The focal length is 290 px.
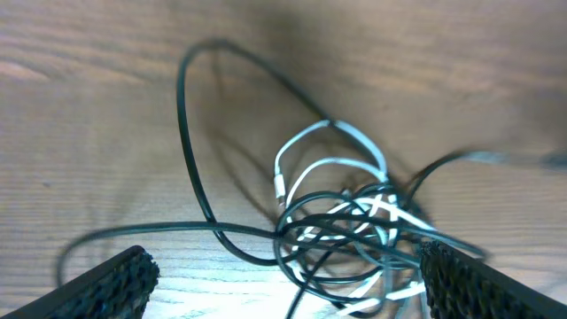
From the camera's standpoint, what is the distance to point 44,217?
22.0 cm

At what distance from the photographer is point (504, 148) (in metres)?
0.280

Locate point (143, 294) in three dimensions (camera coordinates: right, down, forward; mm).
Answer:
(-44, 42, 89)

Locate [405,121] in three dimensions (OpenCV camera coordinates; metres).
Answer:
(0.112, -0.036, 0.268)

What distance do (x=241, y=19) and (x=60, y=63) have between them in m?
0.153

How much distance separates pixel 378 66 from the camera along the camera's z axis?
0.269 metres

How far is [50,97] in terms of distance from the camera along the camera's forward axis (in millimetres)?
228

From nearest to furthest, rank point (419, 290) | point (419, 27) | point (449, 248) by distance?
point (449, 248) < point (419, 290) < point (419, 27)

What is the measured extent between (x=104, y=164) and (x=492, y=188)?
347 millimetres

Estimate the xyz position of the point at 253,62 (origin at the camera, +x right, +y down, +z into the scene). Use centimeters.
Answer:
(-2.8, -8.6, 25.3)

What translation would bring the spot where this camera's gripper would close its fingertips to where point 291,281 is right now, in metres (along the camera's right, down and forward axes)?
(0.006, 0.067, 0.143)

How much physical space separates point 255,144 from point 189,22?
0.122 metres

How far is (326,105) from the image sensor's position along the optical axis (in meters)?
0.259

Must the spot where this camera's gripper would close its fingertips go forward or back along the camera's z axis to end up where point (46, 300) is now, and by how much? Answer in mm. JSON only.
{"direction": "back", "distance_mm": 34}

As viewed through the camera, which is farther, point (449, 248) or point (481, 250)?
point (481, 250)

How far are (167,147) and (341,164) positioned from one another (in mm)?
149

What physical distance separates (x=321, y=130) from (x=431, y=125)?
10.7 centimetres

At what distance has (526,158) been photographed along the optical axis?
28.2cm

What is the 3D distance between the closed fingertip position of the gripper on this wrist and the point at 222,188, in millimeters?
154

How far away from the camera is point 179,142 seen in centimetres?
23.9

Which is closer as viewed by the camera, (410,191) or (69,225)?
(69,225)

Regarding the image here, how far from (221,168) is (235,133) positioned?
0.105 feet

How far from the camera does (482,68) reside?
0.934 ft

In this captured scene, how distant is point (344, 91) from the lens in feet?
0.861

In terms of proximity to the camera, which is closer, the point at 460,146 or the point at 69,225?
the point at 69,225

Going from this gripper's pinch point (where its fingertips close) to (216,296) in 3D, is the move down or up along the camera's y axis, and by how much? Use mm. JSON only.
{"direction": "down", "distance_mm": 77}

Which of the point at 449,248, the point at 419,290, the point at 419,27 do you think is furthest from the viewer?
the point at 419,27
